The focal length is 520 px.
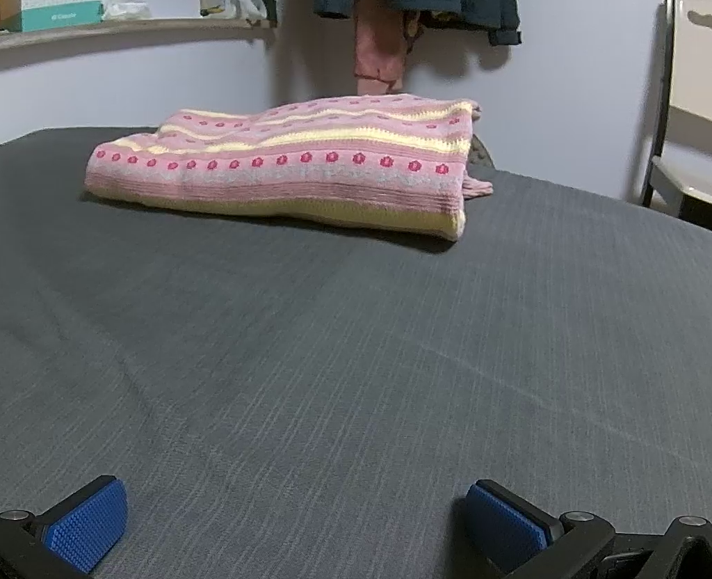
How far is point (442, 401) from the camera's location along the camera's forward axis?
18.3 cm

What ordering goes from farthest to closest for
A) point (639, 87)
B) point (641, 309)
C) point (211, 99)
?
point (639, 87) > point (211, 99) > point (641, 309)

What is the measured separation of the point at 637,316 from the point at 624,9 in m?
1.372

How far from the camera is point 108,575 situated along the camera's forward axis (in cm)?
10.6

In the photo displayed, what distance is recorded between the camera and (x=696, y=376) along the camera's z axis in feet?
0.692

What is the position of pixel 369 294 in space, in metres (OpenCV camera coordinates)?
(0.006, 0.002, 0.248)

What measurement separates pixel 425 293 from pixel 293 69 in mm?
1273

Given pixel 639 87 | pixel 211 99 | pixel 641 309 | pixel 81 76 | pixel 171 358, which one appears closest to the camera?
pixel 171 358

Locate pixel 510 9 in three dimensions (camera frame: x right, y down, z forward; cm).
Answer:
(42.7, -75.9, 121.1)

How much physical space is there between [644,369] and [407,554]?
152mm

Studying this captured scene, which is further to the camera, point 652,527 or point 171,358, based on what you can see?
point 171,358

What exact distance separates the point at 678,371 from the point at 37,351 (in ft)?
0.954

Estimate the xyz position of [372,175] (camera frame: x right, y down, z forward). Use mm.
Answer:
(10, -65, 290)

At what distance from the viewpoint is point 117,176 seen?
0.335m

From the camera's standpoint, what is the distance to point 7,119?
0.565 meters

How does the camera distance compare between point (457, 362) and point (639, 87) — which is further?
point (639, 87)

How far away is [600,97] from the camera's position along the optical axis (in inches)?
51.58

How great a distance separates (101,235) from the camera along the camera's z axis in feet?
0.967

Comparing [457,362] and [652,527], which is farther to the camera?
[457,362]

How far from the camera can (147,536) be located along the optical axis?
0.120 meters

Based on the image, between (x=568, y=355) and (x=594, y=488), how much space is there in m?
0.077

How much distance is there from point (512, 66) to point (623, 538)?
1.511m

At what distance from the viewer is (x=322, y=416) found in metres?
0.170
